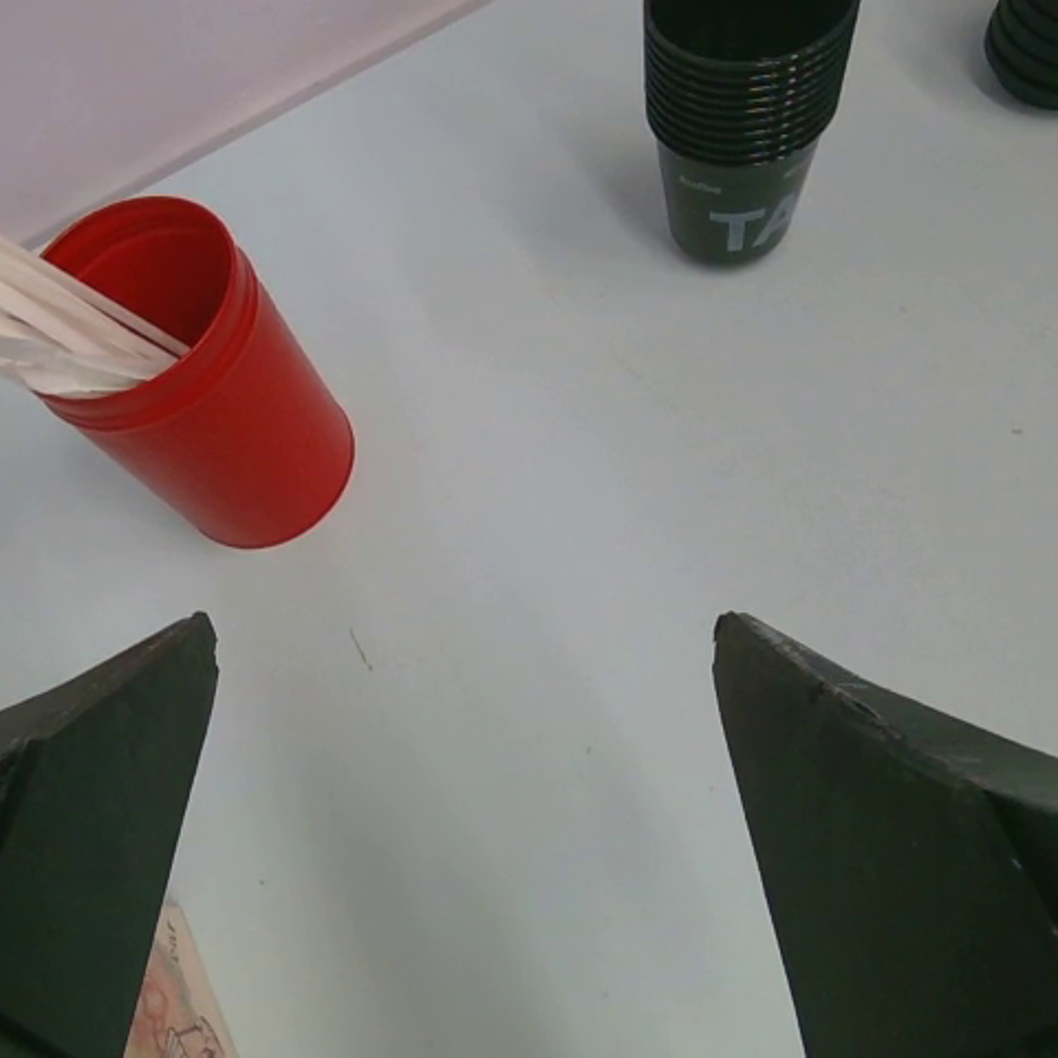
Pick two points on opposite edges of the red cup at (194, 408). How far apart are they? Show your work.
Actual span ≈ 18.1 cm
Edge pixels: (77, 221), (279, 543)
Span in the image = √((279 - 77)² + (543 - 221)²) = 380 px
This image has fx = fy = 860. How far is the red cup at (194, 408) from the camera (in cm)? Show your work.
Depth = focal length × actual span / span in the image = 860 × 18.1 / 380 = 41.0 cm
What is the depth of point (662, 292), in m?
0.49
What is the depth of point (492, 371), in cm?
49.0
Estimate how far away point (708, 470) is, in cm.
43.9
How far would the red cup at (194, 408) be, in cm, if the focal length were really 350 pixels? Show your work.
Depth = focal length × actual span / span in the image = 350 × 18.1 / 380 = 16.7 cm
